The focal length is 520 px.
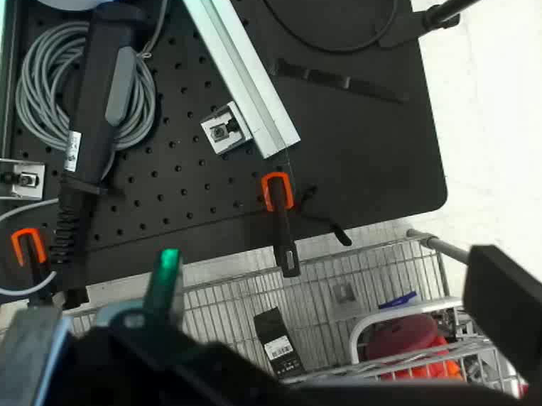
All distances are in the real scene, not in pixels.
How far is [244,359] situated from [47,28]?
525 mm

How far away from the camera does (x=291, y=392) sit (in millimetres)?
87

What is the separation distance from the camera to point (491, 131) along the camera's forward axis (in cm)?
129.1

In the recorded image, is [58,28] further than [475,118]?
No

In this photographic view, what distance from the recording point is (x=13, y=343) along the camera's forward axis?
0.338 ft

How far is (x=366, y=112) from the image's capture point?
0.548m

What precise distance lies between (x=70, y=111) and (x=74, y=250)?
14.5 centimetres

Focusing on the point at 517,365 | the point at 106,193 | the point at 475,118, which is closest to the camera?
the point at 517,365

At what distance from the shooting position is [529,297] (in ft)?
0.436

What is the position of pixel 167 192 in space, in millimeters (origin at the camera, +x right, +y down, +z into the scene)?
(-110, -11, 543)

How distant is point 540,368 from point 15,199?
0.547 metres

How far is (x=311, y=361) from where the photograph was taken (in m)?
1.242

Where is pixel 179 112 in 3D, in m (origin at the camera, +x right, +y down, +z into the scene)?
(-0.096, -0.095, 0.541)

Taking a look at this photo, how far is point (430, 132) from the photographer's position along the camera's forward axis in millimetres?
551

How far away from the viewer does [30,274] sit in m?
0.530

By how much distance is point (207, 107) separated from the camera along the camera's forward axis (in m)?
0.539

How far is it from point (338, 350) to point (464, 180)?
1.670ft

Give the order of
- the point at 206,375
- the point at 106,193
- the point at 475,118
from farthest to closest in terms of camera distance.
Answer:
the point at 475,118
the point at 106,193
the point at 206,375

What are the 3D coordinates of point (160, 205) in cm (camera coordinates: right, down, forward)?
(-11.8, 0.3, 54.4)

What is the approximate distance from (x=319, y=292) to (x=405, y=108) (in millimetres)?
748

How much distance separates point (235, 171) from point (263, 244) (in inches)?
3.28

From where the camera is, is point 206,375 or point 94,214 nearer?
point 206,375
